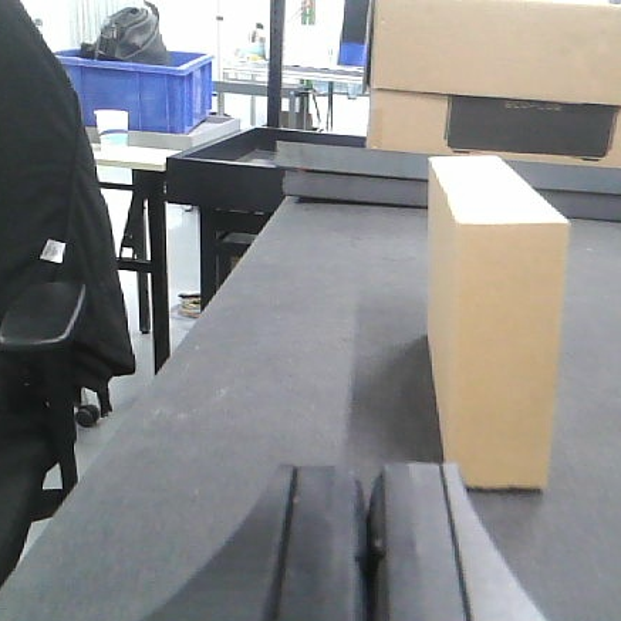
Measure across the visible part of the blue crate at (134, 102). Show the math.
Physical size ~ 14.7 cm
Endpoints: (134, 62), (134, 128)
Apparent size = 128 - 62 = 66 px
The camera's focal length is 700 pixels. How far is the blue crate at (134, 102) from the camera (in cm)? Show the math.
Distance = focal length * physical size / apparent size = 700 * 14.7 / 66 = 155.9 cm
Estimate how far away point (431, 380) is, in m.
0.512
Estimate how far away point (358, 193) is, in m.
1.043
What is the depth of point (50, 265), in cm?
101.6
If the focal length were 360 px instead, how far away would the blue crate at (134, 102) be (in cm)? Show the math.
Distance = focal length * physical size / apparent size = 360 * 14.7 / 66 = 80.2 cm
